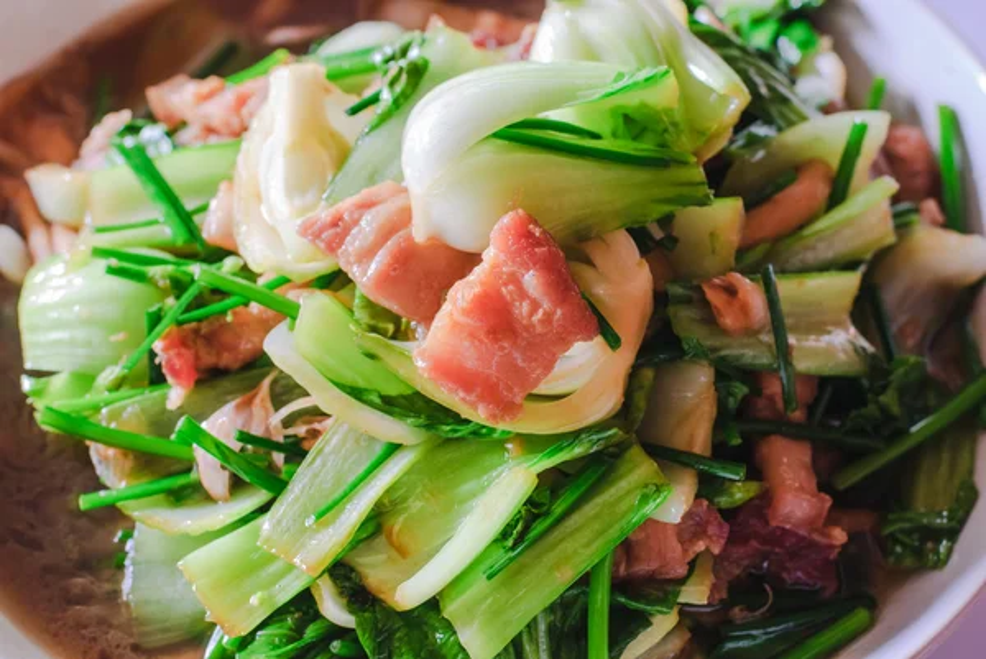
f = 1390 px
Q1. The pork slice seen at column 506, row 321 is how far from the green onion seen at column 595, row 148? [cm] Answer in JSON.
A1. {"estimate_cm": 3.9}

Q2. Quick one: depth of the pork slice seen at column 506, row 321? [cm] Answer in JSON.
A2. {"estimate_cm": 24.8}

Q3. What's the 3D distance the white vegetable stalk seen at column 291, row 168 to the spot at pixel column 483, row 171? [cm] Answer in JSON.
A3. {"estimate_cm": 5.3}

